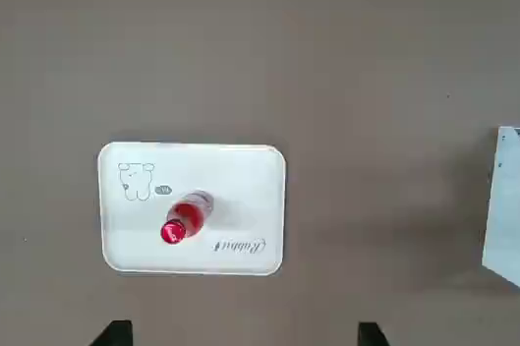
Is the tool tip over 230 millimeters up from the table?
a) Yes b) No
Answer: a)
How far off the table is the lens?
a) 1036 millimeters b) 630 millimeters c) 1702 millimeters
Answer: b)
